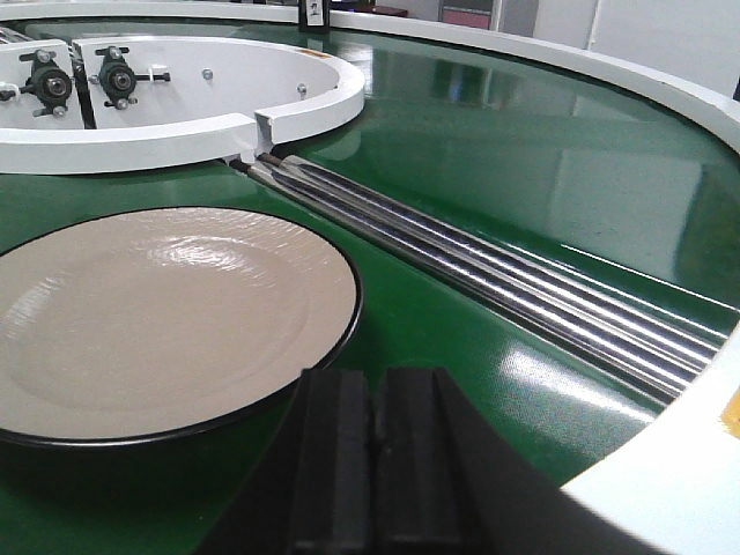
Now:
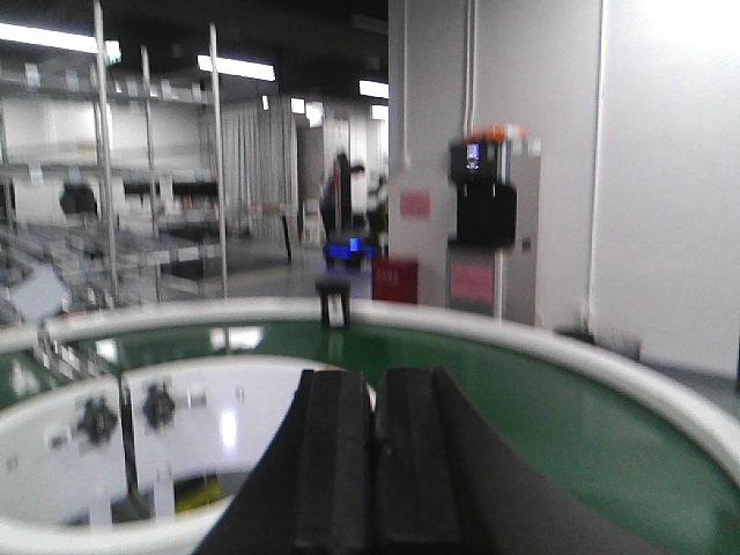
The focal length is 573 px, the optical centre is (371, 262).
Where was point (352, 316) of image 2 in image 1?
[332, 18]
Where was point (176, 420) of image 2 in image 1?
[137, 94]
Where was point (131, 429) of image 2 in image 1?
[88, 97]
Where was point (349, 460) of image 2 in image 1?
on the gripper
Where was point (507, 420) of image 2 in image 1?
[497, 99]
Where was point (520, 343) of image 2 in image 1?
[517, 49]
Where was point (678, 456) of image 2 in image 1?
[674, 128]
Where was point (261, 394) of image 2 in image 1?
[231, 75]
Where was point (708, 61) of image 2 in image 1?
out of view
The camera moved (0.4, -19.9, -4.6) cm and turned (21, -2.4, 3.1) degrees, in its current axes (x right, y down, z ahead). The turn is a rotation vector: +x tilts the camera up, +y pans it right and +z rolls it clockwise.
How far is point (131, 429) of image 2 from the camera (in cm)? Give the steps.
In image 1: (88, 97)
Lens distortion: small
With the camera's turn undone = (88, 97) rotated by (-21, 2.4, -3.1) degrees = (123, 327)
Disparity in y = 327 - 429 = -102 px
Pixels from centre = 327 - 262 = 65 px
Depth = (focal length * move down - pixels from centre * move ahead) / disparity = (573 * (-19.9) - 65 * (-4.6)) / (-102) = (-11402.7 - (-299)) / (-102) = -11103.7 / (-102) = 108.9 cm
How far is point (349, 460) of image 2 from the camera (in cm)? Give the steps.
In image 1: it moves with the camera, so can't triangulate
Depth ~ 8.6 cm
